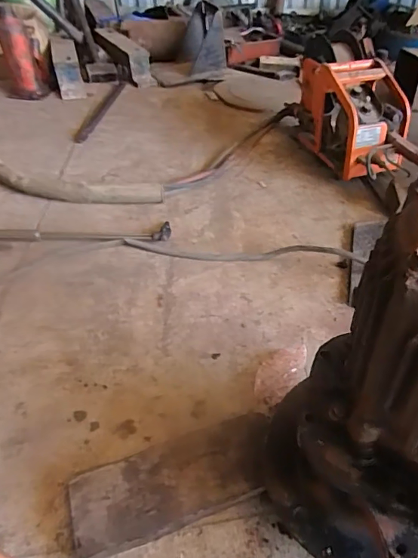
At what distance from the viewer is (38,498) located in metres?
0.66

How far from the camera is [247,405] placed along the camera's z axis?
74.6 centimetres

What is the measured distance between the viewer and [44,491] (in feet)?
2.19

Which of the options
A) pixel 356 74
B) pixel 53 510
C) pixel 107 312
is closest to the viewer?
pixel 53 510

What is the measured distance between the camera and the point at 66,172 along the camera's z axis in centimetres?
137.9

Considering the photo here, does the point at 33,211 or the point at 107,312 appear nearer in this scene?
the point at 107,312

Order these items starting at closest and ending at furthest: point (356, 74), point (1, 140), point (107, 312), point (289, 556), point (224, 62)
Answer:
point (289, 556), point (107, 312), point (356, 74), point (1, 140), point (224, 62)

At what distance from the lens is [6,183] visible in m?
1.32

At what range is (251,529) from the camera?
23.53 inches

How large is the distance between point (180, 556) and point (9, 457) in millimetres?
303

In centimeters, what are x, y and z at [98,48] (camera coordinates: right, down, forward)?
(-42.0, -95.2, 204.5)

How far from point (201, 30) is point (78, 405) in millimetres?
1857

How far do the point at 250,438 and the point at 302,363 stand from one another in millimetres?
182

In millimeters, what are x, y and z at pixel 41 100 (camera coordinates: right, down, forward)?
(-581, -648, 1846)

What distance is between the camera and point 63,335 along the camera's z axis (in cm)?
89.6

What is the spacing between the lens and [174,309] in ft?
3.10

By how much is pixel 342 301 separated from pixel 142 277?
0.45m

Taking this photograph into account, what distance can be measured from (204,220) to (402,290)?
0.92m

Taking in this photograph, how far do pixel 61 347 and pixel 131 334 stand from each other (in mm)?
123

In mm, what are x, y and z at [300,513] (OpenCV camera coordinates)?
(118, 293, 513)

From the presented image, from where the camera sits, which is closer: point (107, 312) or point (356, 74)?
point (107, 312)

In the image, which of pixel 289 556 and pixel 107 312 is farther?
pixel 107 312

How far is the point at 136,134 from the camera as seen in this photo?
1598mm
